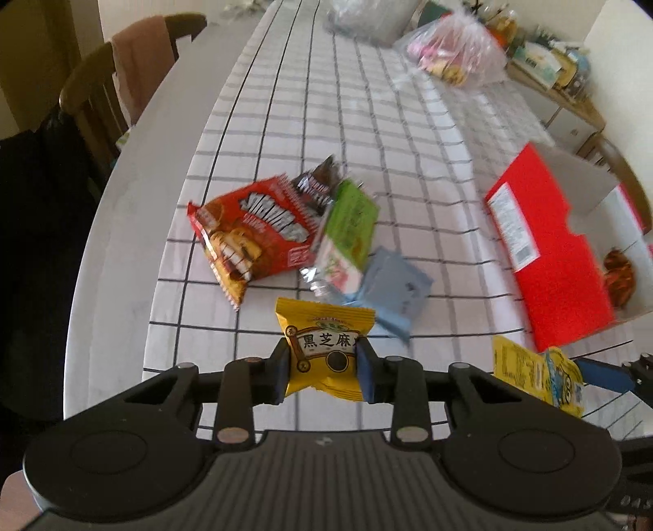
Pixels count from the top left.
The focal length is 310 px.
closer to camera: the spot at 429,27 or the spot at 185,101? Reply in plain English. Of the spot at 429,27 and the spot at 185,101, nearest the camera position is the spot at 185,101.
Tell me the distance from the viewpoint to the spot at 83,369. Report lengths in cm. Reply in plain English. As far as I can tell, the spot at 83,369 is 18 cm from the camera.
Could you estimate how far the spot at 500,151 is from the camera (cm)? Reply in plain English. The photo places the spot at 500,151 at a depth of 42 cm.
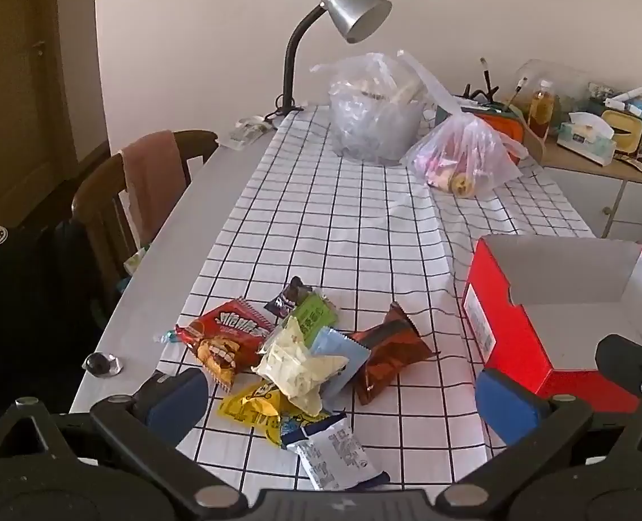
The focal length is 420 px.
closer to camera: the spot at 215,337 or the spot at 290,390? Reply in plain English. Of the spot at 215,337 and the spot at 290,390, nearest the camera position is the spot at 290,390.
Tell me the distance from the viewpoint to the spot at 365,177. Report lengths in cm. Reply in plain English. As far as I can tell, the spot at 365,177 is 84 cm from the camera.
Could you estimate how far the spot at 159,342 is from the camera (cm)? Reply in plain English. The photo places the spot at 159,342 at a depth of 46 cm.
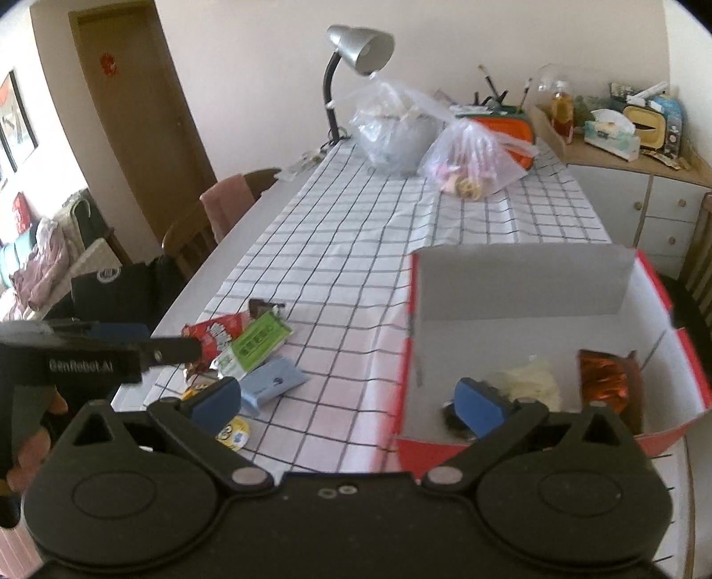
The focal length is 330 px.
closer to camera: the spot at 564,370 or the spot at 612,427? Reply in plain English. Of the spot at 564,370 and the spot at 612,427, nearest the camera position is the spot at 612,427.
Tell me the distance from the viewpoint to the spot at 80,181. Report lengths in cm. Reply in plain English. As far as I can tell, the spot at 80,181 is 144 cm from the camera.
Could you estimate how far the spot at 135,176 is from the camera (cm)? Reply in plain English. The photo places the spot at 135,176 at a depth of 183 cm.
